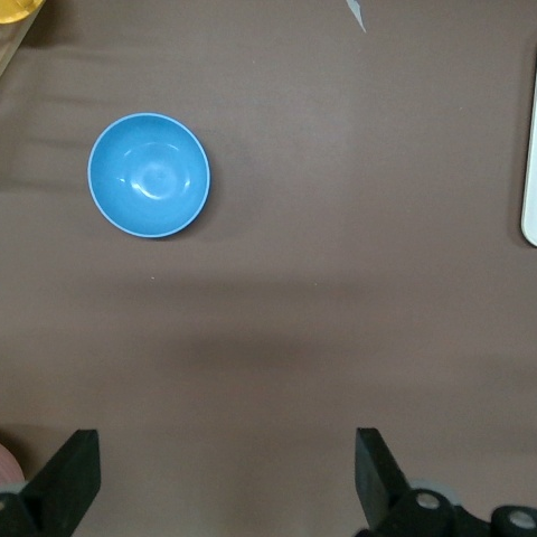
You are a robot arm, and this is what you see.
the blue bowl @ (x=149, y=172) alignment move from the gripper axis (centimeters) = left by 12 and up by 15
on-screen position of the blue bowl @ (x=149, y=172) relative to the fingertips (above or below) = above
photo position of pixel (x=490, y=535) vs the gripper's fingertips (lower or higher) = lower
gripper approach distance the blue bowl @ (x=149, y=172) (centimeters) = 37
